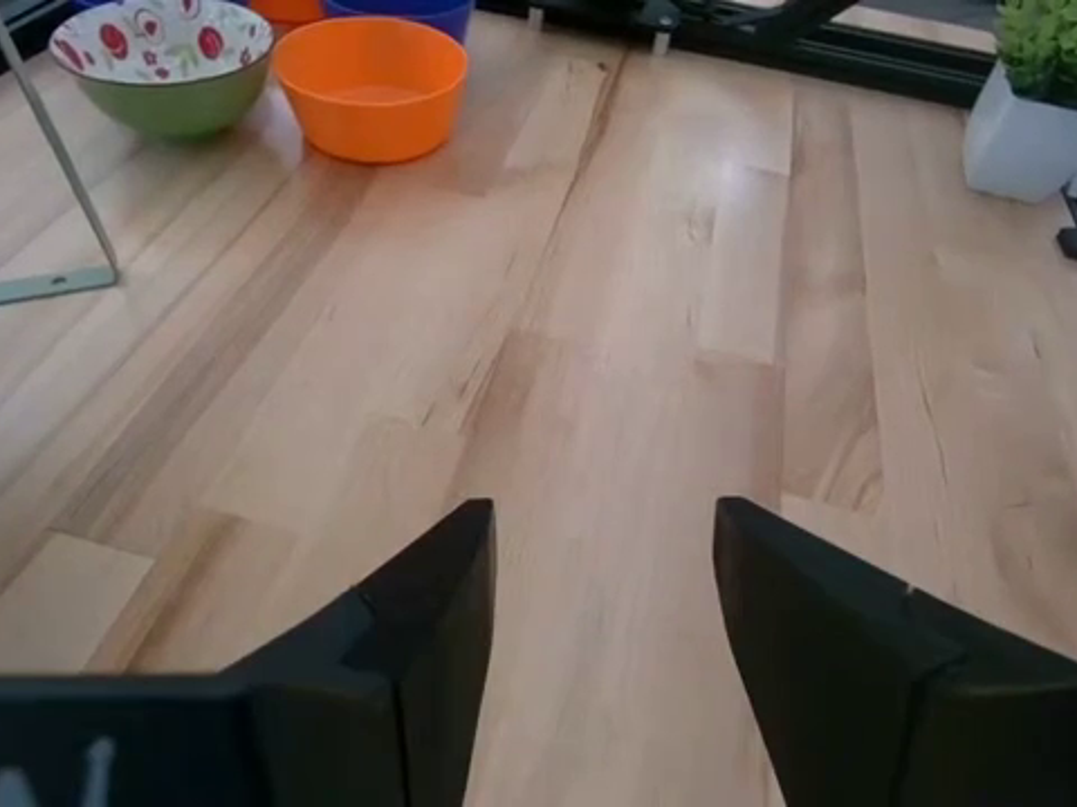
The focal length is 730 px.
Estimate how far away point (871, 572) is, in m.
0.076
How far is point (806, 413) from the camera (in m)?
0.358
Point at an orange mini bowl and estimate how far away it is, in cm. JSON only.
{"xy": [371, 70], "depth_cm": 50.2}
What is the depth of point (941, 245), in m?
0.468
